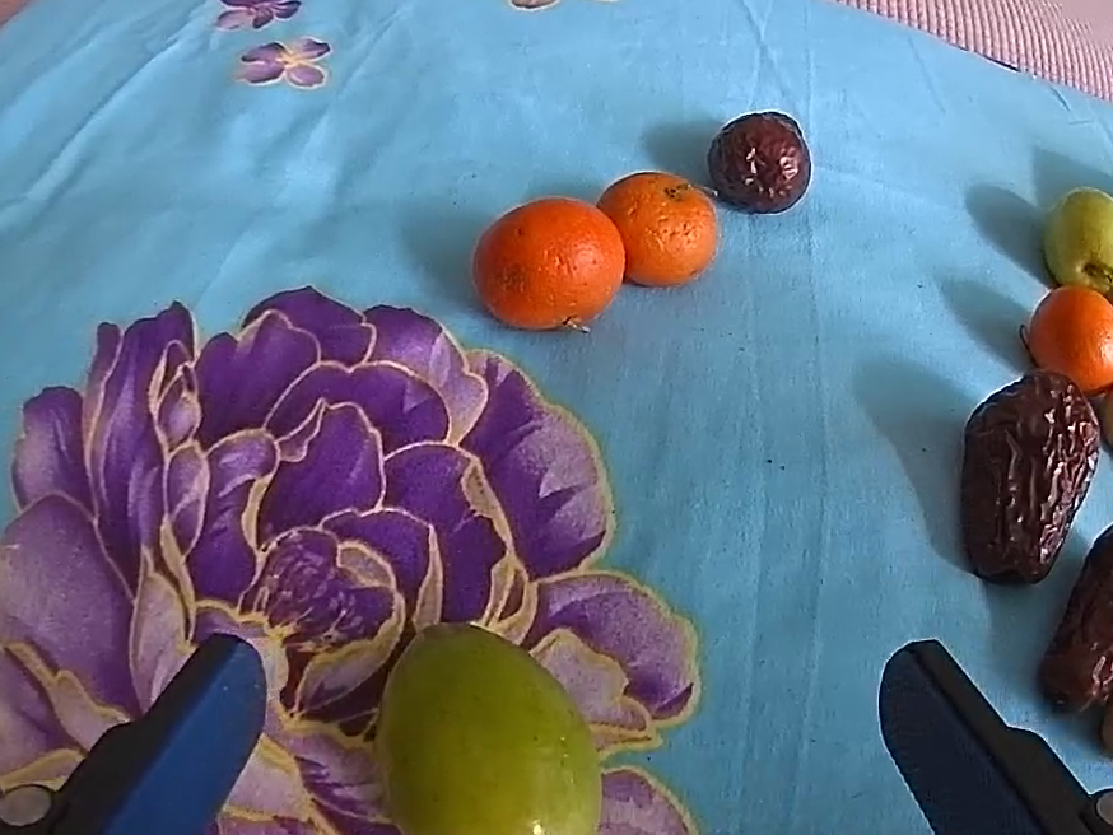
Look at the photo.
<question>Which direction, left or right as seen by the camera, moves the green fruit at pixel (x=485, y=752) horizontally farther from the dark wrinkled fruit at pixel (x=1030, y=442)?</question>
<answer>Left</answer>
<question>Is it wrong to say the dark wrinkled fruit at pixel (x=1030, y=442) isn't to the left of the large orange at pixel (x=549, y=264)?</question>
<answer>No</answer>
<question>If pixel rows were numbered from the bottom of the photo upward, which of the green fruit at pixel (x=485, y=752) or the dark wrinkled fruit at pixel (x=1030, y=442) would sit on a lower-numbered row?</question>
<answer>The green fruit</answer>
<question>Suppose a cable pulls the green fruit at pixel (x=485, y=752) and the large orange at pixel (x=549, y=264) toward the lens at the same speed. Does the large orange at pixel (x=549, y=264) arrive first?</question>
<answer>No</answer>
